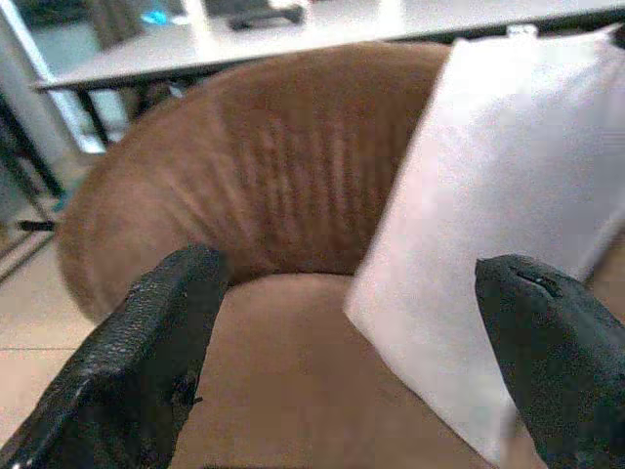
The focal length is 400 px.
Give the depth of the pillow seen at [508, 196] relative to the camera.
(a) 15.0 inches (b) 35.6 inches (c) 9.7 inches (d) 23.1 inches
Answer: (a) 15.0 inches
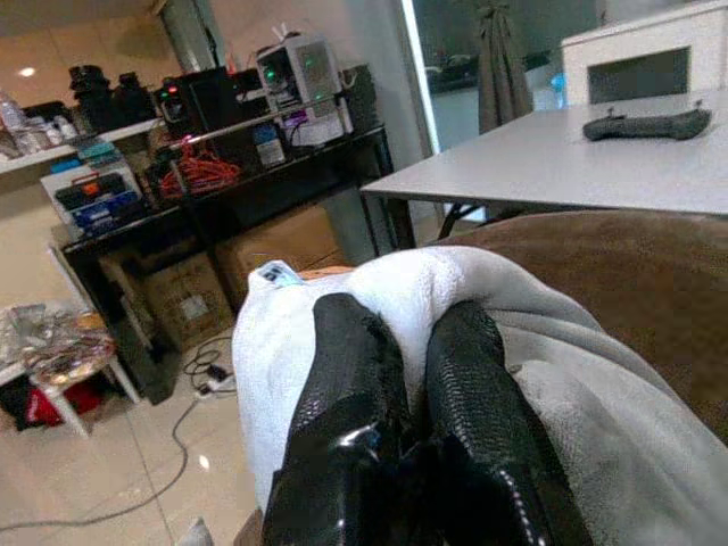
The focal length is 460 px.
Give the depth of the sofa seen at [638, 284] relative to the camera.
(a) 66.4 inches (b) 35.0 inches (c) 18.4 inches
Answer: (c) 18.4 inches
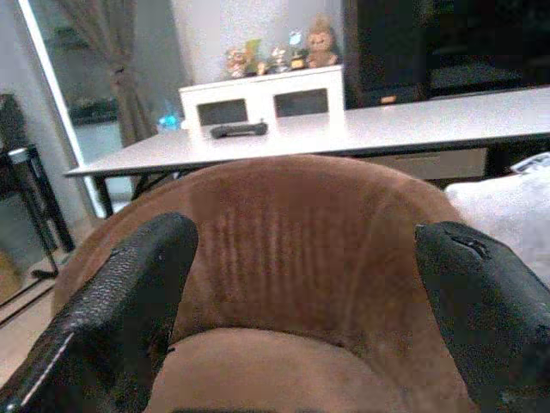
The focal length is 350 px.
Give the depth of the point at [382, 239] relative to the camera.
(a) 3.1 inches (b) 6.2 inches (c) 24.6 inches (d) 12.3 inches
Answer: (c) 24.6 inches
